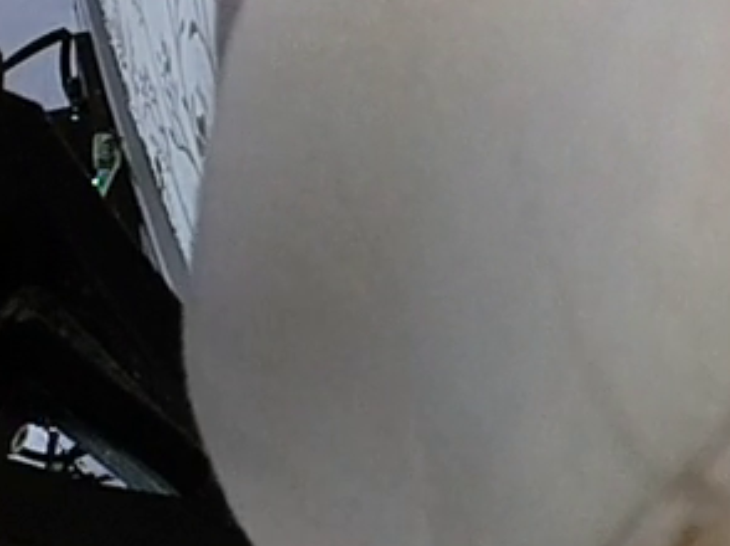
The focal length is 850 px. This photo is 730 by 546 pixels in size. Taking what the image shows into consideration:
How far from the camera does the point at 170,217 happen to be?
0.947 feet

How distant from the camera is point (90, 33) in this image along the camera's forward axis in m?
0.492

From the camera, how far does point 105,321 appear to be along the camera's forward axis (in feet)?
0.365

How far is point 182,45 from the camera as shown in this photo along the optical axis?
0.216 meters

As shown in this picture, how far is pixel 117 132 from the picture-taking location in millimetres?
407

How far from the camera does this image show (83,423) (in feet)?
0.431
